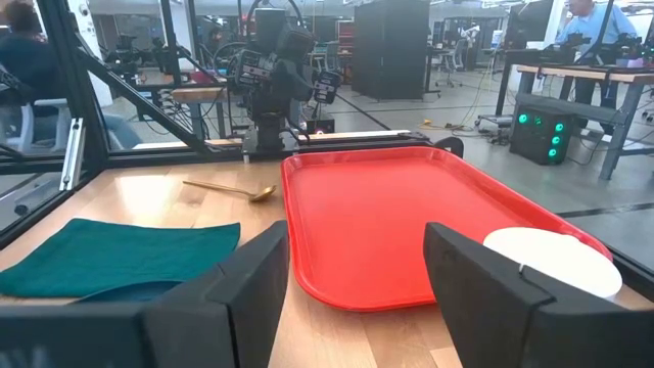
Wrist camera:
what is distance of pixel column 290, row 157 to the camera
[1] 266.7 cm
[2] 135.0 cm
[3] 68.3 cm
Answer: [3]
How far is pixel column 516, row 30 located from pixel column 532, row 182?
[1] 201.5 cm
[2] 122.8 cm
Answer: [1]
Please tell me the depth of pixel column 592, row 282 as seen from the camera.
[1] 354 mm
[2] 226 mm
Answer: [2]
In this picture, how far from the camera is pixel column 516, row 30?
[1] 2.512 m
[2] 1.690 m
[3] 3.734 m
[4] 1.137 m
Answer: [3]
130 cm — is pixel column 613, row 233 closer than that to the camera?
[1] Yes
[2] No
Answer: [2]
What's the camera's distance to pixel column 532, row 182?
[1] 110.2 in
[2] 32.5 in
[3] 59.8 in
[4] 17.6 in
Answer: [1]
